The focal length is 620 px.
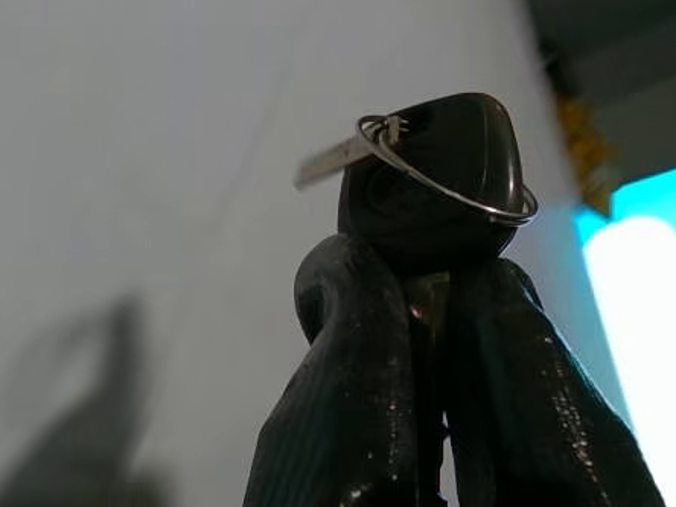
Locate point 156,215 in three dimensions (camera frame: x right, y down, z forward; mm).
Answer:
(-44, -9, 150)

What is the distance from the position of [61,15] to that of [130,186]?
0.135 feet

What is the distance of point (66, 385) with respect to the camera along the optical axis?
12.0 centimetres

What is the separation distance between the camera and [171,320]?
145 mm

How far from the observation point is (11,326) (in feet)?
0.373

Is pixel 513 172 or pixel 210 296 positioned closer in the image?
pixel 513 172

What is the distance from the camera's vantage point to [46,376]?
0.117 metres

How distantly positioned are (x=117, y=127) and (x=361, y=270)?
9.1cm

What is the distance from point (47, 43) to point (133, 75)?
0.075 feet

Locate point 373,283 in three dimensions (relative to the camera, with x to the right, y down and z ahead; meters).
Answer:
(0.005, 0.004, 0.080)

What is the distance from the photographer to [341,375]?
6.4 cm

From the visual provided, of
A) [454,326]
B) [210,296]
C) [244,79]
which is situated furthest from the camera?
[244,79]

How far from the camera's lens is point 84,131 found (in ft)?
0.456

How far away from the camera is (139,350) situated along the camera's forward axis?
0.136 m

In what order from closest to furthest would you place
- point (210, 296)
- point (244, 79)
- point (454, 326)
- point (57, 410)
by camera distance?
point (454, 326) → point (57, 410) → point (210, 296) → point (244, 79)

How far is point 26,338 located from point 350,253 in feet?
0.223

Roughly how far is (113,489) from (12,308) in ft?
0.131

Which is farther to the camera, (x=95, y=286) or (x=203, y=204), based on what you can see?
(x=203, y=204)

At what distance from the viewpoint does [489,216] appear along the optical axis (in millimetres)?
83

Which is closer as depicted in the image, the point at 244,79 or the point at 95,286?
the point at 95,286

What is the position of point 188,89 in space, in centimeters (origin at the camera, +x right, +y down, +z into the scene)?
(-4.2, -4.6, 17.2)

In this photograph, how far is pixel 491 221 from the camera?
8.3 centimetres

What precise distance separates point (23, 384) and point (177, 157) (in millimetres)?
71
